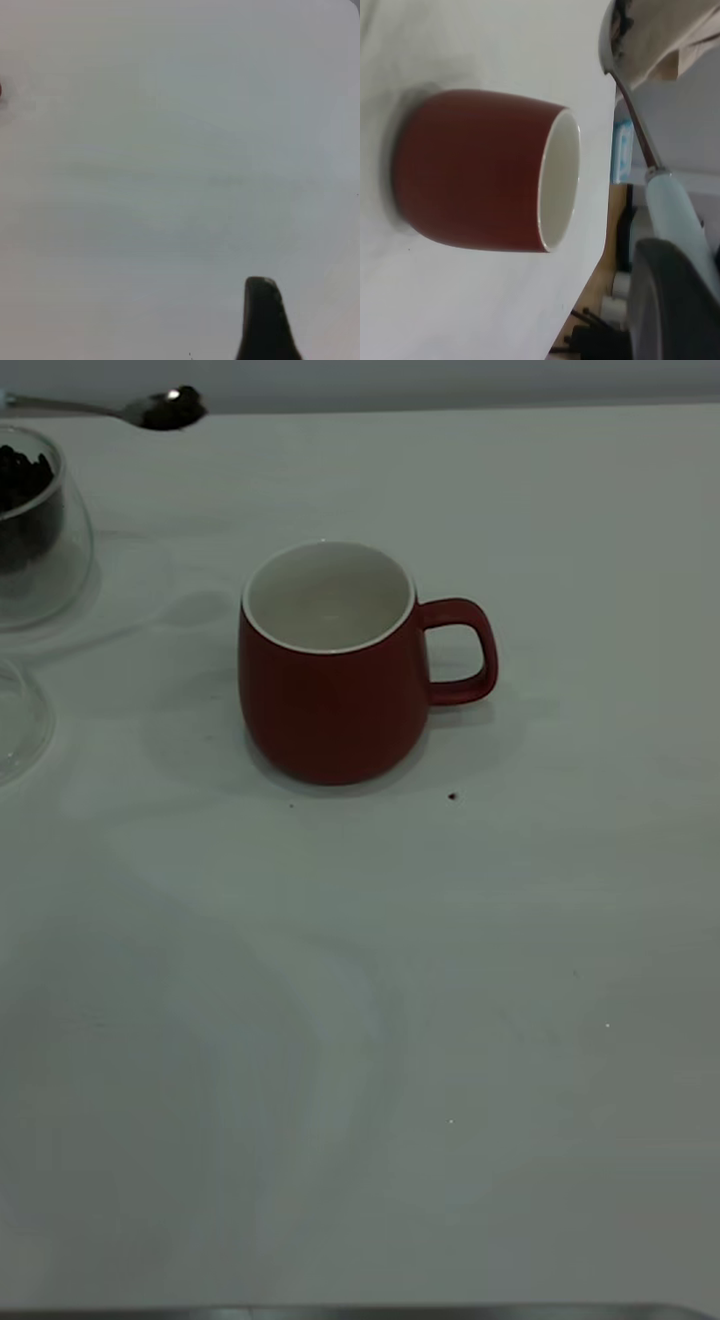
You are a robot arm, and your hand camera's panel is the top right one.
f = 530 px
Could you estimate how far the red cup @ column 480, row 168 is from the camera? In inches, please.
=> Around 10.6 in.
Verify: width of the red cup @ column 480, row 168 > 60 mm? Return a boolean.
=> true
